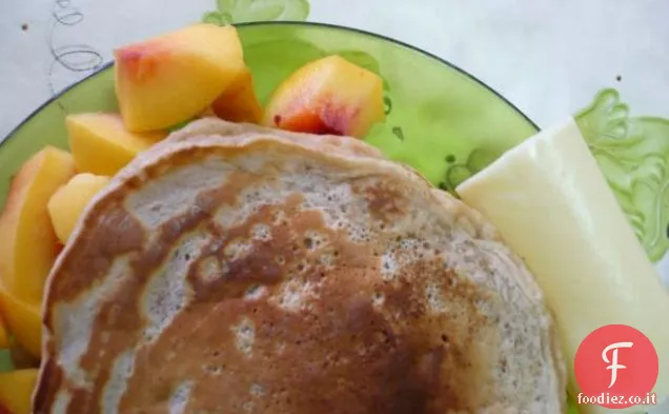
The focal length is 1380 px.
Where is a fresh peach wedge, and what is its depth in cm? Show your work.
Position in the image: (176, 75)
Edges: (119, 105), (239, 41)
Size in pixels = √((239 - 119)² + (105 - 41)²) = 136 px
True size ≈ 4.0 cm
Distance from the camera = focal length · true size / size in pixels = 1380 · 4.0 / 136 = 40.6 cm
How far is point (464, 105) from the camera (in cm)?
43.4
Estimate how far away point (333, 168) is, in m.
0.391
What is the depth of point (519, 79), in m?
0.480
